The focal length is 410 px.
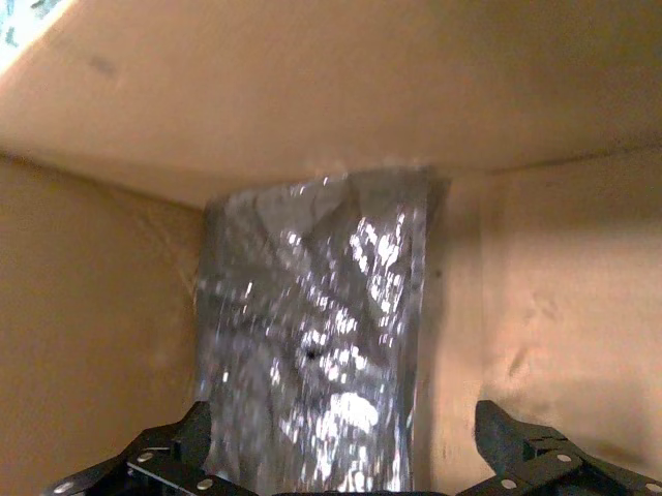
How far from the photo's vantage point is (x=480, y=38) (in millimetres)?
105

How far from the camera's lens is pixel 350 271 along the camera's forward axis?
205mm

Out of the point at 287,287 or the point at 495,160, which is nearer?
the point at 495,160

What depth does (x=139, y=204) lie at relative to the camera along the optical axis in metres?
0.241

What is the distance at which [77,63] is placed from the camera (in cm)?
12.3

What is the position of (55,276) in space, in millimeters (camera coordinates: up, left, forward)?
(-15, 138, 203)

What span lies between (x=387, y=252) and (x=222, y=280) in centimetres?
11.5

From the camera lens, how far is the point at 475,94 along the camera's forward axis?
12.9cm

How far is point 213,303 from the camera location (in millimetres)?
261

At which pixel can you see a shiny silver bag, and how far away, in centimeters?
[311,352], 21.0 centimeters

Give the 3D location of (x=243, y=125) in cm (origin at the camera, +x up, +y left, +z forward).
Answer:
(4.7, 3.3, 15.7)

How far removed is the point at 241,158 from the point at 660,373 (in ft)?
0.593

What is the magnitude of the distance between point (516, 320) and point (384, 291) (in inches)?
2.33

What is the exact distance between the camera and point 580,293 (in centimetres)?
15.2

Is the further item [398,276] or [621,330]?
[398,276]

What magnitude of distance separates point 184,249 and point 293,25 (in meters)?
0.191

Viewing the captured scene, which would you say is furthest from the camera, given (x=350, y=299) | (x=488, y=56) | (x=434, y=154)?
(x=350, y=299)

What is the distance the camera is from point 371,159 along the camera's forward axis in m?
0.182
